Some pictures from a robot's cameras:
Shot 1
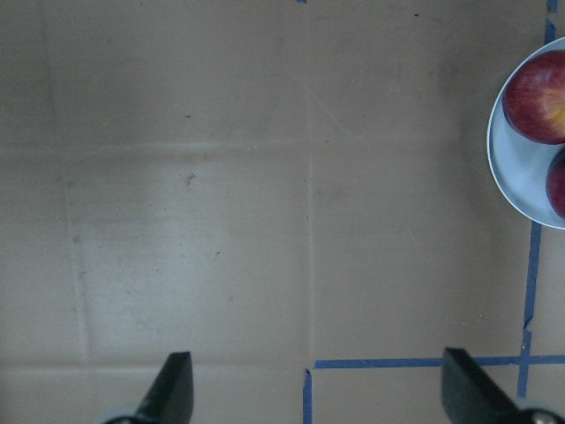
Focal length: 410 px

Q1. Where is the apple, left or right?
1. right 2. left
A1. 1

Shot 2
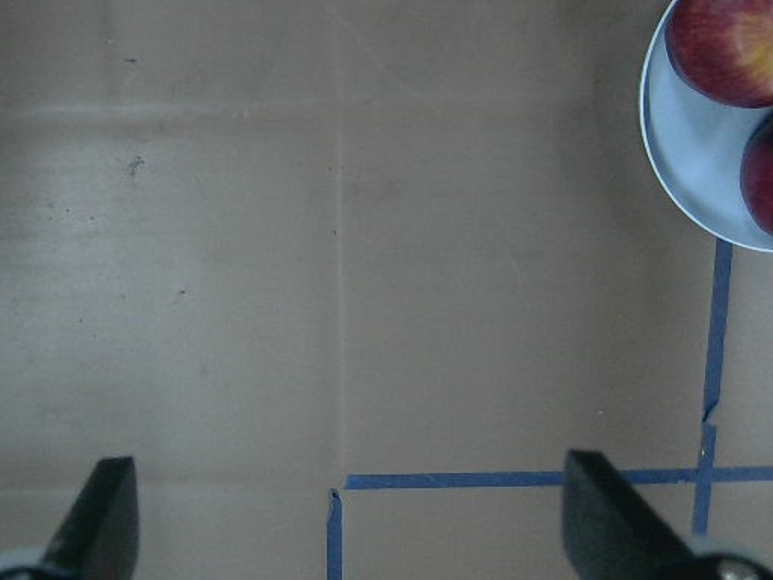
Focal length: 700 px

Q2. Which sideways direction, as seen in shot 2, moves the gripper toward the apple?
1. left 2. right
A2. 2

